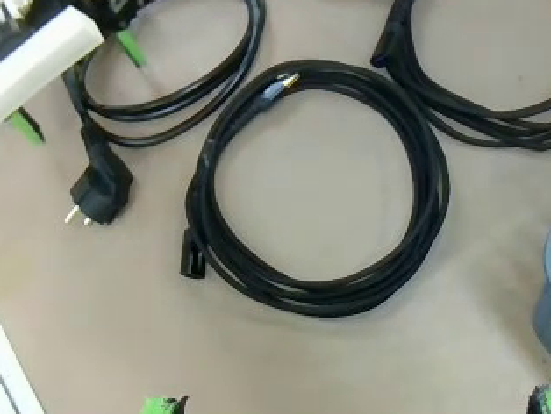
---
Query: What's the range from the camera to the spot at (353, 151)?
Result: Roughly 409 millimetres from the viewpoint.
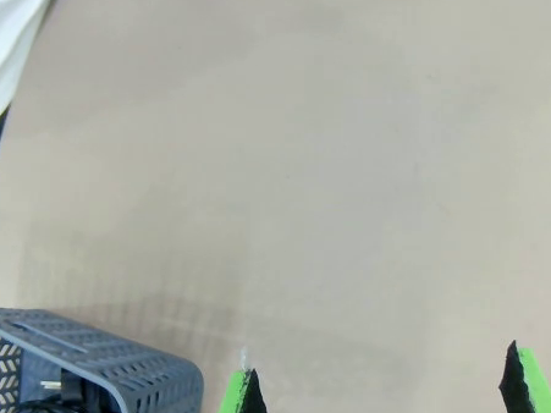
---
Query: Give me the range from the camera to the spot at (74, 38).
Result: 438 millimetres.
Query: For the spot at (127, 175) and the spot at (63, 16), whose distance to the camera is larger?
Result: Looks like the spot at (63, 16).
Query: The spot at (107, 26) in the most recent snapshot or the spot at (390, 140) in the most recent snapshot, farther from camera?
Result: The spot at (107, 26) in the most recent snapshot lies farther out.
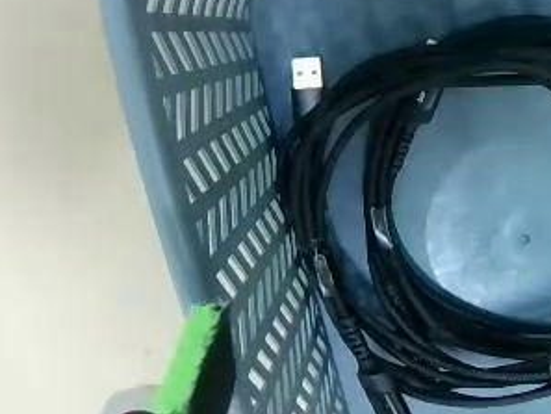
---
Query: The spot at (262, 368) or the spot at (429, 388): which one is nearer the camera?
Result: The spot at (262, 368) is the nearer one.
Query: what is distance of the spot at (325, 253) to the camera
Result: About 298 millimetres from the camera.
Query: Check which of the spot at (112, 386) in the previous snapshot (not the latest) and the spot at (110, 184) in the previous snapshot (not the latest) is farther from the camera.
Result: Probably the spot at (110, 184) in the previous snapshot (not the latest).
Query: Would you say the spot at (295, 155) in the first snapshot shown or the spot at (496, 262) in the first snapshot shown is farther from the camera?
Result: Farther: the spot at (295, 155) in the first snapshot shown
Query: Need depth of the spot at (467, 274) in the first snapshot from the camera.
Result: 364 millimetres or so.
